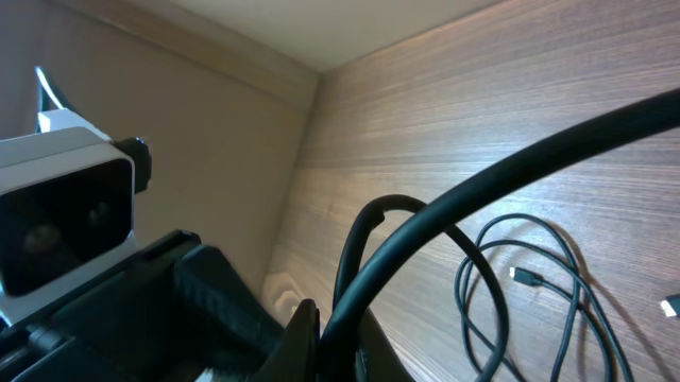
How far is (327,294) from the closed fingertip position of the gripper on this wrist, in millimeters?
618

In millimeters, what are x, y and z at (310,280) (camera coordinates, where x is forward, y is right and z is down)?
(759, -56, 199)

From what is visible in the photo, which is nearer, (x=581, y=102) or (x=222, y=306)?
(x=222, y=306)

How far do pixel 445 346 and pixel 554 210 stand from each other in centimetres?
21.1

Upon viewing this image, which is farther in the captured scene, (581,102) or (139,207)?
(139,207)

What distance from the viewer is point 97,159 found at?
115 millimetres

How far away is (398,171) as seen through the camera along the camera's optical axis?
23.36 inches

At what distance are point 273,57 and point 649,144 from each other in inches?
32.58

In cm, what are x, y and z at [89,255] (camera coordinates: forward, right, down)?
(13.1, -9.5, 2.5)

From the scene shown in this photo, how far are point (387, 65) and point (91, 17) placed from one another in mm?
651

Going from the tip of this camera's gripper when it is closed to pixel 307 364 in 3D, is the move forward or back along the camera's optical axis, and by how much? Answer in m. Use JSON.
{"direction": "back", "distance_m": 0.032}

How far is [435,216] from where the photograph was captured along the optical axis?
0.067m

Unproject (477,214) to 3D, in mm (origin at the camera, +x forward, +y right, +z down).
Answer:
(439, 180, 32)

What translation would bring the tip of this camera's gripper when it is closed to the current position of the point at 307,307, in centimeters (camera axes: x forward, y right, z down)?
(-1.0, -0.7, -0.6)

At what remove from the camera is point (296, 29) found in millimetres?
762

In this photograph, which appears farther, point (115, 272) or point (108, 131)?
point (108, 131)

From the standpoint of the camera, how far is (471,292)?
1.381 ft

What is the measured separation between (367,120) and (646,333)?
0.547 meters

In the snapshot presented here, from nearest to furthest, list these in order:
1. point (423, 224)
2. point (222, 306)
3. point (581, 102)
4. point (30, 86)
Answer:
point (423, 224)
point (222, 306)
point (581, 102)
point (30, 86)

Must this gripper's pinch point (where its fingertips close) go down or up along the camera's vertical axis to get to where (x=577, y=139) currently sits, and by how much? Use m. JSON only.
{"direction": "up", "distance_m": 0.043}

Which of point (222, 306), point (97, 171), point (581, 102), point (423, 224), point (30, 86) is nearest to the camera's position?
point (423, 224)

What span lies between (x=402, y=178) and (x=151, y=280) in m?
0.481

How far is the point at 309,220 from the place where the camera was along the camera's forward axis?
0.832m

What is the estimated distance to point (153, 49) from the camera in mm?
801

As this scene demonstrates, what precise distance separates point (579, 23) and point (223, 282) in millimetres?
461

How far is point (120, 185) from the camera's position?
12.7 cm

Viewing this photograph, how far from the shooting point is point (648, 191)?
299 millimetres
